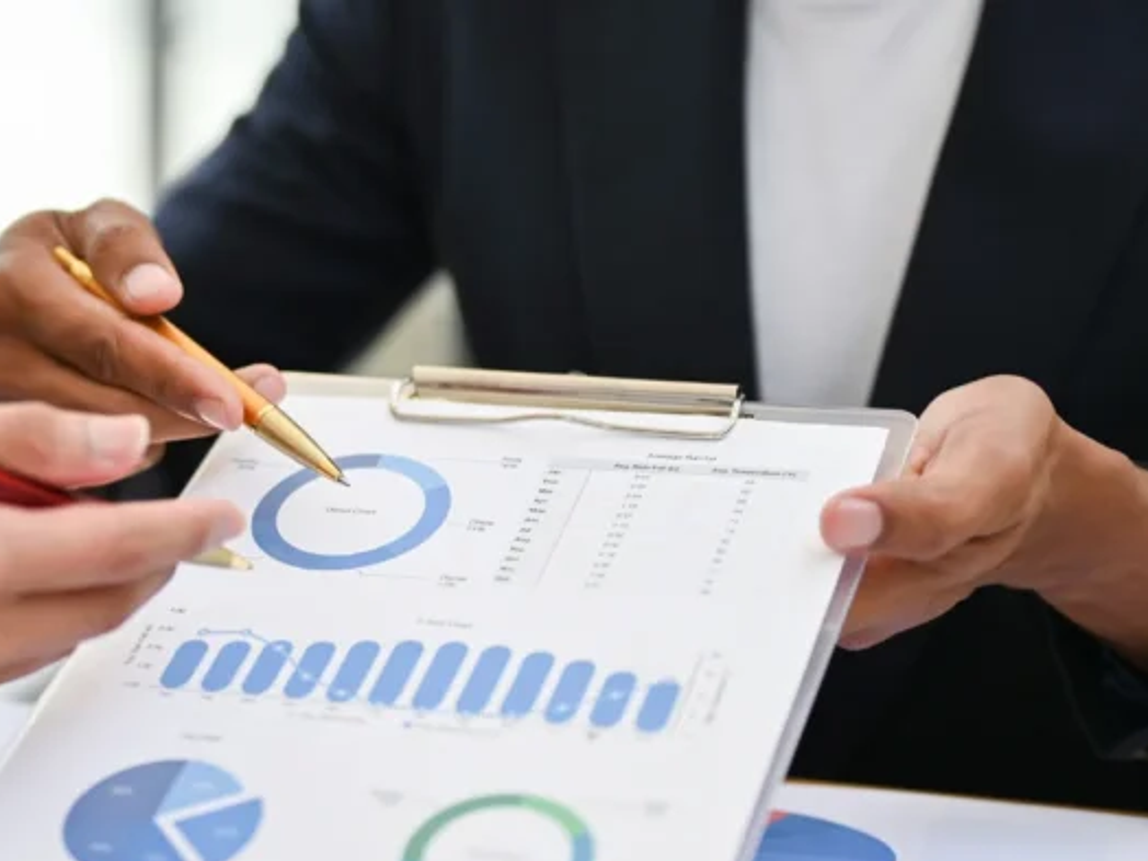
**Could you figure out which of point 445,141 and the clipboard near 651,423 is farther away?
(A) the clipboard near 651,423
(B) point 445,141**
B

**Hey, which is nearer the camera, point 95,837 or point 719,303?
(A) point 719,303
(B) point 95,837**
B

**dist the gold ballpoint pen near 248,397 to the silver clipboard clip near 561,402? [meters]**
0.1 meters.

**Any idea how far the clipboard near 651,423 is from point 95,837?
(A) 0.6 meters
(B) 1.2 meters
(C) 0.3 meters**
C

**From the viewpoint of this shot, is point 791,507 under 2 meters away?
(A) No
(B) Yes**
B

**What's the camera depth reading for the gold ballpoint pen near 248,397?
(A) 2.6 meters
(B) 1.2 meters**
B

